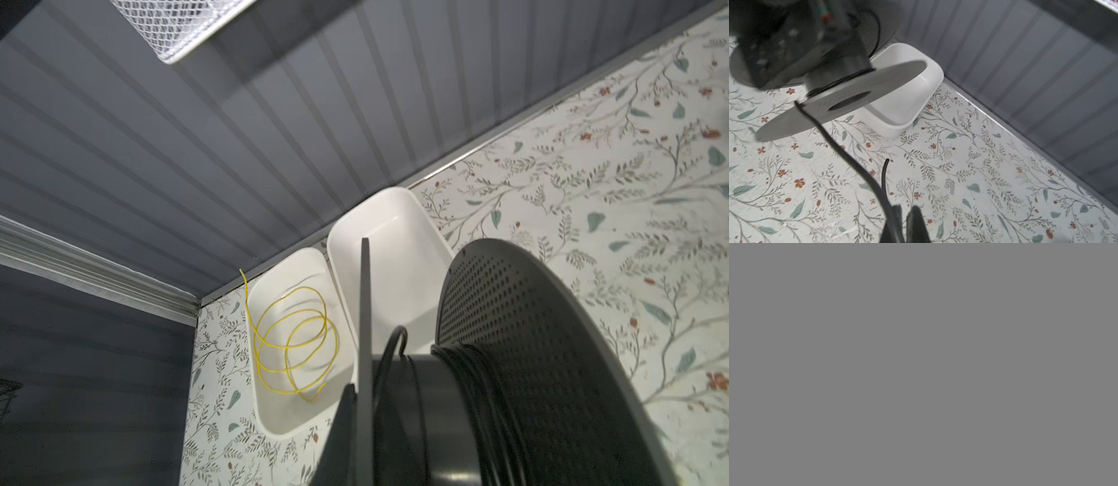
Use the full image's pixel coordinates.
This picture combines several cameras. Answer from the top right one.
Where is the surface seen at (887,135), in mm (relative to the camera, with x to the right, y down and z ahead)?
(-79, 24, 462)

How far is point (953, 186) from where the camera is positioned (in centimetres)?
48.0

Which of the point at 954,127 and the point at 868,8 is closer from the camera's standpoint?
the point at 868,8

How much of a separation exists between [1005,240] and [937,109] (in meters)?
0.298

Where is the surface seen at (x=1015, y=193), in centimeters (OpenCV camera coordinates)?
(20.3, 14.7, 52.5)

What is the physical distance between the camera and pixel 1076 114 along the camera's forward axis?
21.59 inches

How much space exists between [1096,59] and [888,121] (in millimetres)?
451

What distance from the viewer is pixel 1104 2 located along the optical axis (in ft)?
0.984

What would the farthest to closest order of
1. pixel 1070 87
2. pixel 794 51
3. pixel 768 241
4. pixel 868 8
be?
1. pixel 1070 87
2. pixel 768 241
3. pixel 868 8
4. pixel 794 51

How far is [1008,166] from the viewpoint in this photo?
55.7cm

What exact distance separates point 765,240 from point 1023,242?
0.457 metres

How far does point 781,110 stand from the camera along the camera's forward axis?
0.429m

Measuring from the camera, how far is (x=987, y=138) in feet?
1.916

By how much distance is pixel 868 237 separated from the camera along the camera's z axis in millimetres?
379

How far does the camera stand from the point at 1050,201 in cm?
54.7

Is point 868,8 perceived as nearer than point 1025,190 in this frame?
Yes
